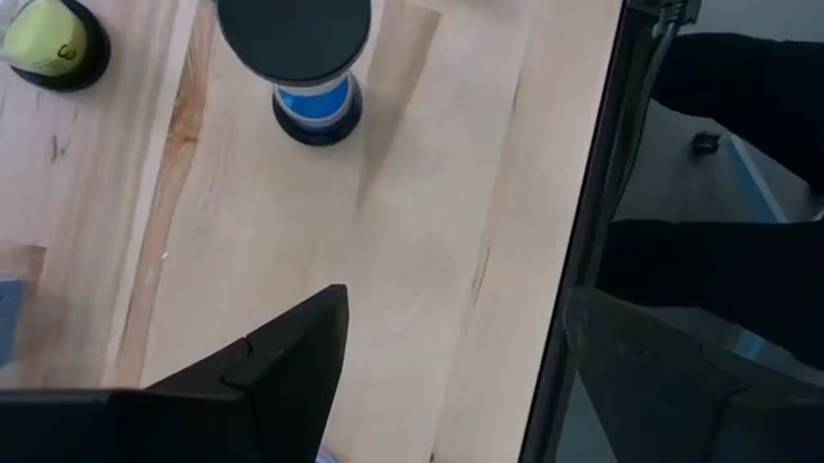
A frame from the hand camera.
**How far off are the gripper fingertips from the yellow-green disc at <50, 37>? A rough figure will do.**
My estimate: 22 centimeters.

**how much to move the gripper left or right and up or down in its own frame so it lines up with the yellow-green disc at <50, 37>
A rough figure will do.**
It's 17 centimeters to the left and 8 centimeters up.

